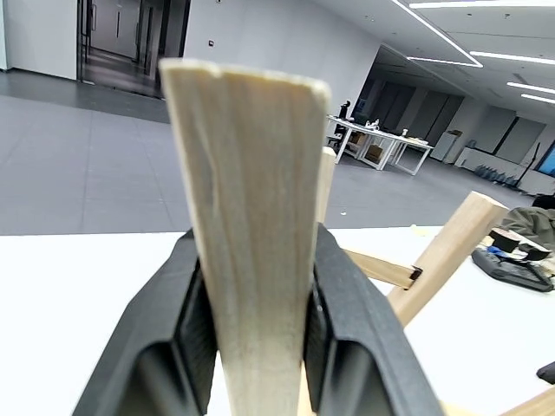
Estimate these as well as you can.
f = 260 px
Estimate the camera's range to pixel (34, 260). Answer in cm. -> ~33.0cm
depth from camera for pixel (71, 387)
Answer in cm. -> ~22.7cm
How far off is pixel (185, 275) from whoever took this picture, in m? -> ~0.062m
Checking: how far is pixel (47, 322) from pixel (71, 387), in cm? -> ~8.1cm
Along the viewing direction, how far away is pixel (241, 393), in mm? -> ~79mm
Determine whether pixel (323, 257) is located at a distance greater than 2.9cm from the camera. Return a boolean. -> true
